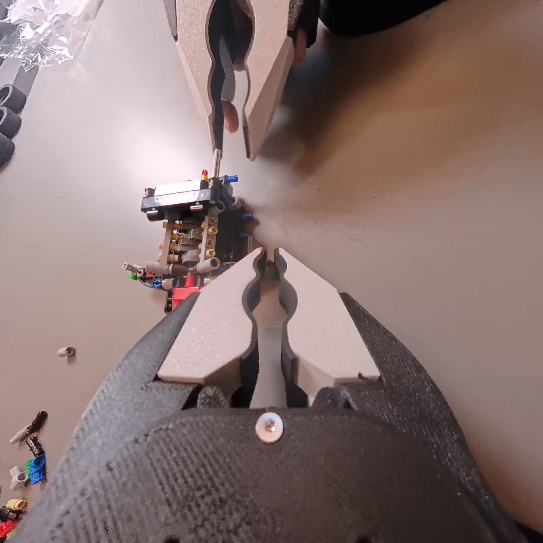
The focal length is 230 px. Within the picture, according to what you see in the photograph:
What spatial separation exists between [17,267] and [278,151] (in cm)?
29.0

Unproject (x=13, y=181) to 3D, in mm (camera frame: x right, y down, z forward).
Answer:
(-315, -110, 278)

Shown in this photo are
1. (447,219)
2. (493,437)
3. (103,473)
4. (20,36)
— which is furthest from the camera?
(20,36)

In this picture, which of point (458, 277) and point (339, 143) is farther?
point (339, 143)

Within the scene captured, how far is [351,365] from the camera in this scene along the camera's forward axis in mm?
68

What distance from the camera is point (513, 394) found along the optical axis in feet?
0.39

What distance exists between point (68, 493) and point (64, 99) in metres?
0.43

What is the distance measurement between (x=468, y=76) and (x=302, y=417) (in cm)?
25.2

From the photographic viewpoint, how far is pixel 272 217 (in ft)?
0.59

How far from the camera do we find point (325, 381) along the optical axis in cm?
6.5

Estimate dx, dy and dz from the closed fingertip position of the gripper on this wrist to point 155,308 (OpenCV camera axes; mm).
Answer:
(-94, 44, 31)

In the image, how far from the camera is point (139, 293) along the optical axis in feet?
0.63

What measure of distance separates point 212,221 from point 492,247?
173 mm

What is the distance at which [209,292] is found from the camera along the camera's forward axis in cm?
9.5

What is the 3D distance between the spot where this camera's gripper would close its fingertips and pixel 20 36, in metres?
0.55

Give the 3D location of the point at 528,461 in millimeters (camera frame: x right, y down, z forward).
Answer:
(124, 92, 110)

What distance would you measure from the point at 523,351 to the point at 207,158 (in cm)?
25.9

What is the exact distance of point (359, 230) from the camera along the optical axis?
6.27 inches

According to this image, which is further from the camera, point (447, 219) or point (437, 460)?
point (447, 219)

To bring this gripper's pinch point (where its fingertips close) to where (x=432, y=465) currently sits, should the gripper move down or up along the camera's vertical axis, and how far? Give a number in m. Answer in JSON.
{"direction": "down", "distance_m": 0.053}

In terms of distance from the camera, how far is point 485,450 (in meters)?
0.12

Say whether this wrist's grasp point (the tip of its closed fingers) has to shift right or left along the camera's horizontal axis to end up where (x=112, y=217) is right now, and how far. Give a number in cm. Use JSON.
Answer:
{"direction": "left", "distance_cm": 15.4}

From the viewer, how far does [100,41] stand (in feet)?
1.02

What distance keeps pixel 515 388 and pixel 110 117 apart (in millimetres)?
417

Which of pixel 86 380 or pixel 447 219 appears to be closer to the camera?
pixel 447 219

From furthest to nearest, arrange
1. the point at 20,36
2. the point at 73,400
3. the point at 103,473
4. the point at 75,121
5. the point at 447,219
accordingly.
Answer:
the point at 20,36, the point at 75,121, the point at 73,400, the point at 447,219, the point at 103,473

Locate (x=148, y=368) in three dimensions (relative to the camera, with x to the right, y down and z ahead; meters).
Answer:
(-0.036, 0.028, 0.066)
